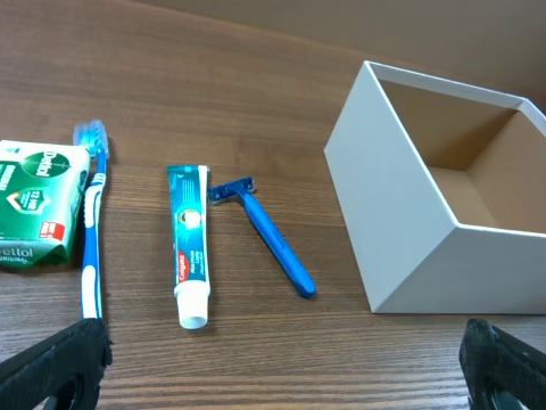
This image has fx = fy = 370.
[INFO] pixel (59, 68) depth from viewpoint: 36 centimetres
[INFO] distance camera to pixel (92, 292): 21 centimetres
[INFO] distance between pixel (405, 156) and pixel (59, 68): 34 centimetres
